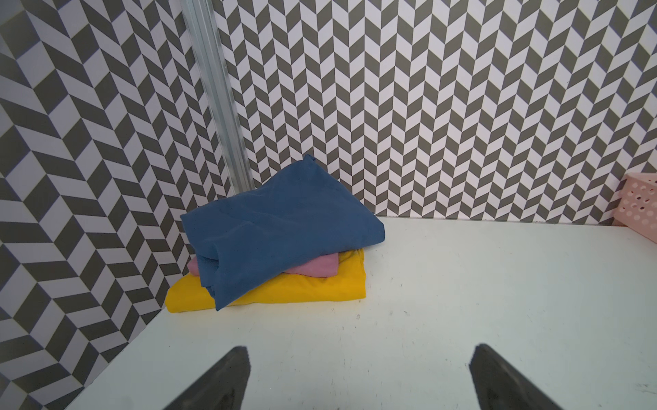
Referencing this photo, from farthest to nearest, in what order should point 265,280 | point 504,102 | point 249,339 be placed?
point 504,102
point 265,280
point 249,339

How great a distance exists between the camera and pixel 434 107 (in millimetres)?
405

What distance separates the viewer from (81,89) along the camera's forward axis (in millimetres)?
240

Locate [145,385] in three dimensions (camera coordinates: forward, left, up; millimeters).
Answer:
(215, 186, -149)

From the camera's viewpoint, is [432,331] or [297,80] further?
[297,80]

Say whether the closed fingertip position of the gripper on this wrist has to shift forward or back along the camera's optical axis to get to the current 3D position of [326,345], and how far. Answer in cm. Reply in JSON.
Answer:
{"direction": "forward", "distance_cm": 14.3}

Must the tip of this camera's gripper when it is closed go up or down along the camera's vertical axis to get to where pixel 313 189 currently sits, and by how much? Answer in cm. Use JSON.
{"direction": "up", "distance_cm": 9.3}

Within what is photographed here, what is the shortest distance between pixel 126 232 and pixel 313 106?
334 mm

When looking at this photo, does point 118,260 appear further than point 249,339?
Yes

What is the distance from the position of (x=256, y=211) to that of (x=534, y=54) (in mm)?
476

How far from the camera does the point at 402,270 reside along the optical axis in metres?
0.330

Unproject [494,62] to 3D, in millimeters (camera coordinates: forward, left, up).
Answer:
(364, -239, 230)

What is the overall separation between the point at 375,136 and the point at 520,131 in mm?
251

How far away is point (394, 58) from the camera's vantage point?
15.00 inches

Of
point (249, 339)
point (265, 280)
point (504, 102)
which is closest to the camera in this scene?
point (249, 339)

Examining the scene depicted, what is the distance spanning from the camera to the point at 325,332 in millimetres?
250

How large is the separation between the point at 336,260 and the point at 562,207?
0.465m

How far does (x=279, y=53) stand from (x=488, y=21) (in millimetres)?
330

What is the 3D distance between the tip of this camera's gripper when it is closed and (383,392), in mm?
148

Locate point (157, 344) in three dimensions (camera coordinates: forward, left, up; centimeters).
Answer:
(24.9, 20.2, -13.1)

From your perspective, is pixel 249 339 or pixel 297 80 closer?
pixel 249 339

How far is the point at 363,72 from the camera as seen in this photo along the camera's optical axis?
15.57 inches

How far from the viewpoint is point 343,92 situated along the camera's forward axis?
1.355 feet

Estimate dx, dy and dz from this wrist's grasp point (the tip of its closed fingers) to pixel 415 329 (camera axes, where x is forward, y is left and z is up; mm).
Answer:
(158, -80, -66)

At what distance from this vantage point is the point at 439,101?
0.400 meters

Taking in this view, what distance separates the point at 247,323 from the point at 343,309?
0.110 meters

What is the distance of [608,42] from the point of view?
335 millimetres
